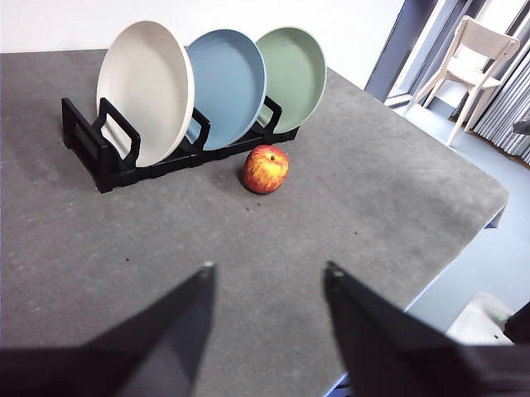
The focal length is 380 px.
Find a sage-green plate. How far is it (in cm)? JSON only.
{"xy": [291, 75], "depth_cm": 71.5}
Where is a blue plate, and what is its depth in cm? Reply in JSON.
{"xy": [227, 88], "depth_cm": 62.1}
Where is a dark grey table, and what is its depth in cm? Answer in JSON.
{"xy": [82, 247], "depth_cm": 44.3}
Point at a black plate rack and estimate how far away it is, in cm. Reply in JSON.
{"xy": [91, 145], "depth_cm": 52.2}
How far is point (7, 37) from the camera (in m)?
0.677
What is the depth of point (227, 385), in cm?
37.8
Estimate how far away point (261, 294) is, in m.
0.466
